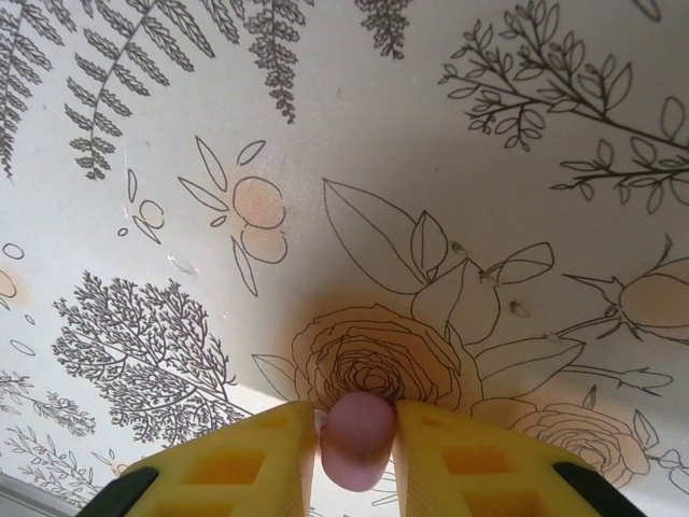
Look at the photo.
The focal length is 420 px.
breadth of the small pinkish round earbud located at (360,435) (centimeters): 1.5
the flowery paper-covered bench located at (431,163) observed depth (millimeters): 66
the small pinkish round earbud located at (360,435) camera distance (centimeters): 8.5
